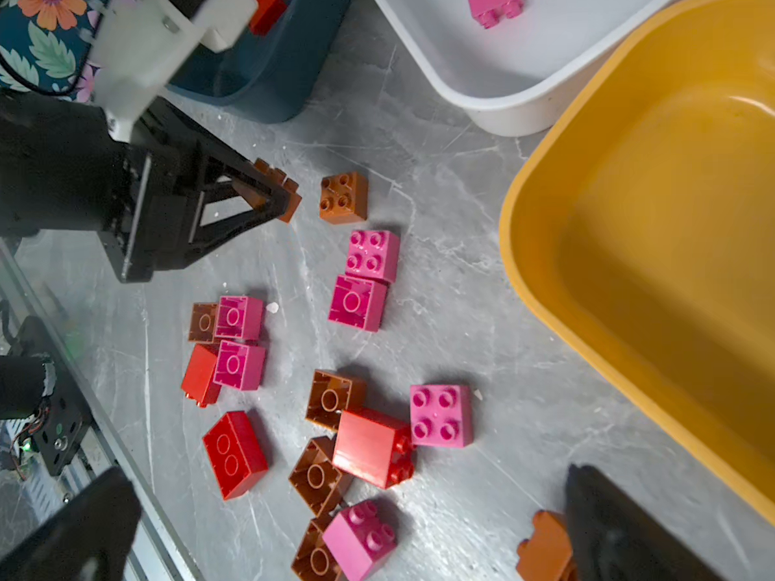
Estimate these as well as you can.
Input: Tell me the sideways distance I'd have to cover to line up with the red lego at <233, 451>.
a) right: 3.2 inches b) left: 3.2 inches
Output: b
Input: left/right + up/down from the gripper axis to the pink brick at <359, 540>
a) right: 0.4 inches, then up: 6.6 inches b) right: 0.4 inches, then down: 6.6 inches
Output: b
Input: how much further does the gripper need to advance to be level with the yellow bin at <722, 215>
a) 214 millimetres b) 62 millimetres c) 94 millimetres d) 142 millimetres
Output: d
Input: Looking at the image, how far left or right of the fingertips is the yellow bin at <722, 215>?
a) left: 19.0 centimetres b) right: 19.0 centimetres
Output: b
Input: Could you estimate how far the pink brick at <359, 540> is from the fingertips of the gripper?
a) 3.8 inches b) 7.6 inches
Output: b
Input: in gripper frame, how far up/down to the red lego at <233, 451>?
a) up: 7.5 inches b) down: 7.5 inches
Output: b
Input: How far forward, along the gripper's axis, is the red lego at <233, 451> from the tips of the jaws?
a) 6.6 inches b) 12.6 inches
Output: a
